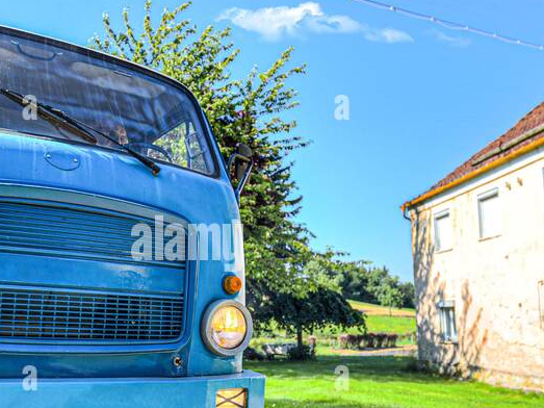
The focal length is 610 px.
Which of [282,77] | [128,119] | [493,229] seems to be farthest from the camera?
[282,77]

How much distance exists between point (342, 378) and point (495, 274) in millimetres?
4464

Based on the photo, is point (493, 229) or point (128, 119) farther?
point (493, 229)

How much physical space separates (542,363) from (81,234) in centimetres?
1340

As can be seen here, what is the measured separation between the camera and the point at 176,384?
230cm

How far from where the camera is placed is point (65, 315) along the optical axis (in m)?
2.26

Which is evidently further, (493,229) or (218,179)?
(493,229)

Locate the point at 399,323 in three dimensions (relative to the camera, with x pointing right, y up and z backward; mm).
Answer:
(10613, -10280, -53181)

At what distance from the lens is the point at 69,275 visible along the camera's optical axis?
7.53ft

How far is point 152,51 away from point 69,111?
15.6 m

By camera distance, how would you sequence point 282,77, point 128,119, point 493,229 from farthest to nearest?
point 282,77 → point 493,229 → point 128,119

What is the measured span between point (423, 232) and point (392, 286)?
61.0m

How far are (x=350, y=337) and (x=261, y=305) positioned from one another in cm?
877

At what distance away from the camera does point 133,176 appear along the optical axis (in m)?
2.75

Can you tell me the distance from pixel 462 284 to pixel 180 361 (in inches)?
603

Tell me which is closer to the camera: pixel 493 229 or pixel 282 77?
pixel 493 229

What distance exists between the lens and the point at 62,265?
7.51ft

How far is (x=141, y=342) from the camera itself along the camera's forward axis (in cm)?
247

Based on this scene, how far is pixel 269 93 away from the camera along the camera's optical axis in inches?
750

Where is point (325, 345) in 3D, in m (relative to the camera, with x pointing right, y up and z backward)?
(3.50, -9.73, -42.01)

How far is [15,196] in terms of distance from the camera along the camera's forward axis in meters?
2.26

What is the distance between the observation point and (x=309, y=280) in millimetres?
20300

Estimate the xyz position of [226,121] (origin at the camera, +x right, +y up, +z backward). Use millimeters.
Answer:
(-1363, 2233, -17552)
